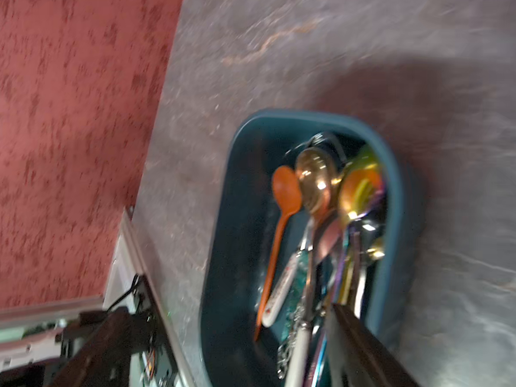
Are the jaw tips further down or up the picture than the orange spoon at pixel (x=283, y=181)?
down
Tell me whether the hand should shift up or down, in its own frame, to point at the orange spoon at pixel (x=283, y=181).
down
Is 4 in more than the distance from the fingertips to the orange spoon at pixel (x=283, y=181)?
no
